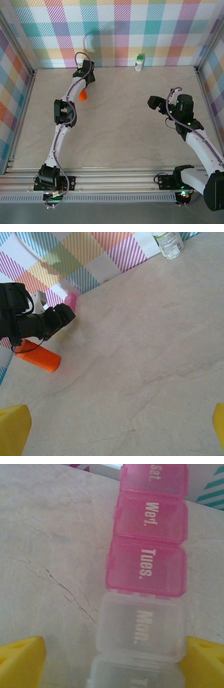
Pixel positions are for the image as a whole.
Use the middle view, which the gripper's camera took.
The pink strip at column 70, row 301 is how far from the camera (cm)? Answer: 62.9 cm
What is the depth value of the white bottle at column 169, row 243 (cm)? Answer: 40.1 cm
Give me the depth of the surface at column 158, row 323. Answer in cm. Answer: 37.0 cm
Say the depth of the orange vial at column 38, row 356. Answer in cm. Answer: 48.6 cm
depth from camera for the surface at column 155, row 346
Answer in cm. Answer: 35.0 cm
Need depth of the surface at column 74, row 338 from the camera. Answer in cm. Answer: 54.6 cm
